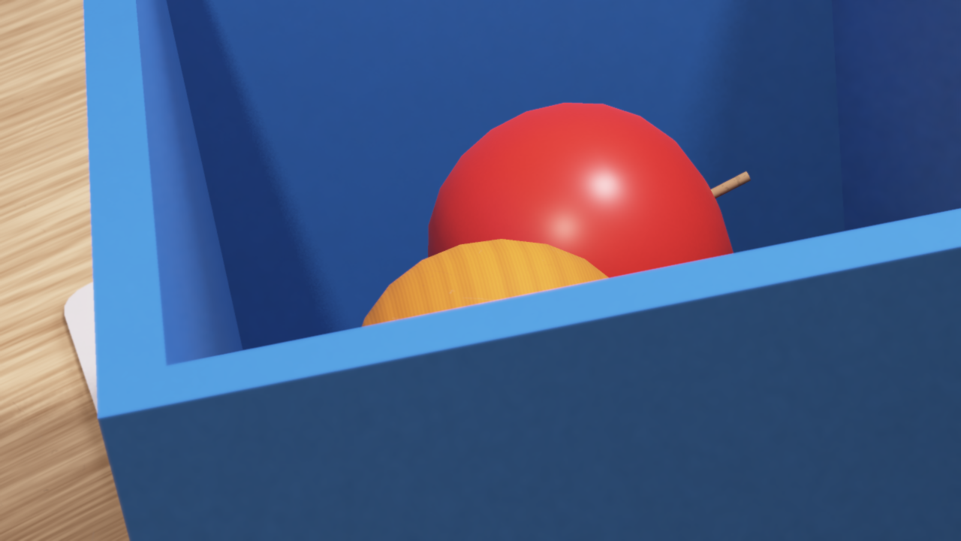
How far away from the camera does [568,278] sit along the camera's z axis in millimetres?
442

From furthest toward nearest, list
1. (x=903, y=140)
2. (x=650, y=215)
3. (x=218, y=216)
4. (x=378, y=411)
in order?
(x=218, y=216)
(x=903, y=140)
(x=650, y=215)
(x=378, y=411)

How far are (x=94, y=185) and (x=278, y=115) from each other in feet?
0.797

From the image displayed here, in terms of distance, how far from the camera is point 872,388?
350 mm

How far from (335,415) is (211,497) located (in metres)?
0.023

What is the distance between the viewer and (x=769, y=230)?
67.7cm

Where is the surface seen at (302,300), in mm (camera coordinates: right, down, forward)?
(-51, 9, 663)

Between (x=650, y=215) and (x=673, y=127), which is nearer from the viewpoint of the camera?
(x=650, y=215)

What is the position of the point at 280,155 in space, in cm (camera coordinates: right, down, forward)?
(-5.5, -3.2, 63.9)

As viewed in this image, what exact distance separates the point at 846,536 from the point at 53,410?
0.428m

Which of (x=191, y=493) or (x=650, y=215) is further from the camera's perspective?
(x=650, y=215)

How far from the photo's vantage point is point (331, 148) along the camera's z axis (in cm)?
64.1

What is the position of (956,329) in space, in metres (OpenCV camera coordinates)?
(0.071, 0.009, 0.347)

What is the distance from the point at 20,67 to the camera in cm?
97.4

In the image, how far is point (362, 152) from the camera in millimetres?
643

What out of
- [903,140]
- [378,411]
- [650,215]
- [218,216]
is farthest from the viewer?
[218,216]

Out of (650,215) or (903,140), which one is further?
(903,140)

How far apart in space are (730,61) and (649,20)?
2.8cm

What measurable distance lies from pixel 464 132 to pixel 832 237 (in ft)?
1.001

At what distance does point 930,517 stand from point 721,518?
3.4 cm

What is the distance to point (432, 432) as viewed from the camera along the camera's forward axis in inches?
13.44

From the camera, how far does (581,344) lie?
338 mm

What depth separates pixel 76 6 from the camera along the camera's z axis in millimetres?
1021
